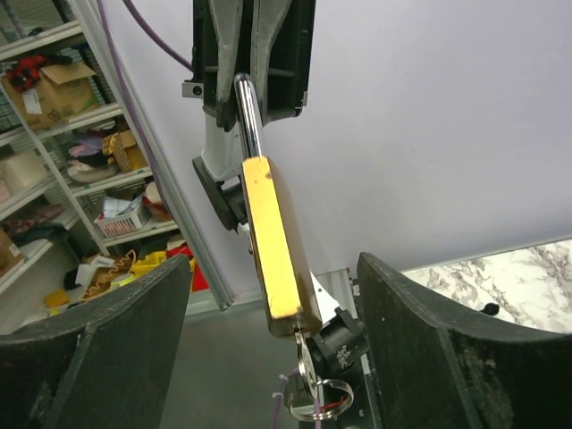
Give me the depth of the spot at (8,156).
206.1 centimeters

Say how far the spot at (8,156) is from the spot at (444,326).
264.0 centimeters

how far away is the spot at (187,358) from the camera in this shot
71.4 centimeters

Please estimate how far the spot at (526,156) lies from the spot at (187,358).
78.5 centimeters

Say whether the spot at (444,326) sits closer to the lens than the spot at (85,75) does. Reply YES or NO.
YES

